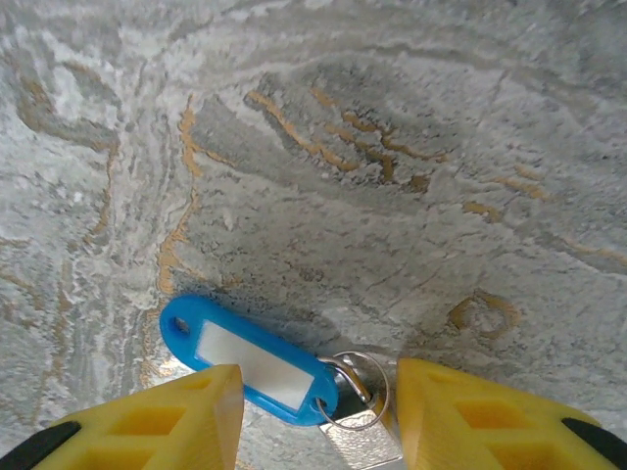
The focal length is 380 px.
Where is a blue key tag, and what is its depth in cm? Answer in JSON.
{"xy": [206, 335], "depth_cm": 9.5}
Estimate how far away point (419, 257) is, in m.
0.08
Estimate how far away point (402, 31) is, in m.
0.07
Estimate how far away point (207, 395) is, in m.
0.07
